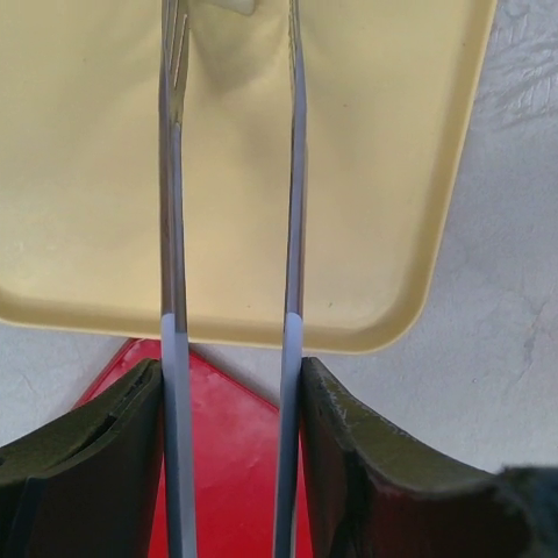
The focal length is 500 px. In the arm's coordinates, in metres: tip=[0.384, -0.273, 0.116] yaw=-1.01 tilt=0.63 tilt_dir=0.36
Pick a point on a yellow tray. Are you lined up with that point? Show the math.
Yellow tray: pixel (48, 61)
Where the gripper would land if lowered vertically: (213, 292)
Error right in the picture ≈ -0.068 m
Error up in the picture ≈ 0.101 m
Picture right, in the arm's axes = (cos(yaw), sin(yaw)) = (cos(-1.01), sin(-1.01)) = (0.532, -0.847)
Picture up, in the arm's axes = (-sin(yaw), cos(yaw)) = (0.847, 0.532)
Move = error right × picture right + error up × picture up = -0.068 × (0.532, -0.847) + 0.101 × (0.847, 0.532) = (0.049, 0.111) m
Goal = tip + move = (0.384, -0.273) + (0.049, 0.111) = (0.433, -0.162) m
Distance to move = √(0.049² + 0.111²) = 0.121 m
Lined up (within 0.02 m)? 0.121 ≥ 0.02, so no
